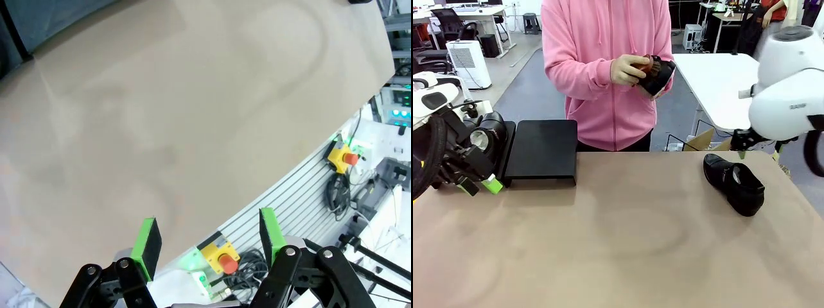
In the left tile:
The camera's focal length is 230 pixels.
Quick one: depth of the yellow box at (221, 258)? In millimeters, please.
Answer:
~533 mm
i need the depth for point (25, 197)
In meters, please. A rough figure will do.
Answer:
~0.27 m
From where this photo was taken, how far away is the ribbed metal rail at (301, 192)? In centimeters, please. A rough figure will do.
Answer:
~68 cm
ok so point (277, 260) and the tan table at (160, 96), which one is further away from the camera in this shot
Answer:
the tan table at (160, 96)
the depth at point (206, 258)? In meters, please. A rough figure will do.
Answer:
~0.54 m
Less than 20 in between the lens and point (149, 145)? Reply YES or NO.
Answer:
YES
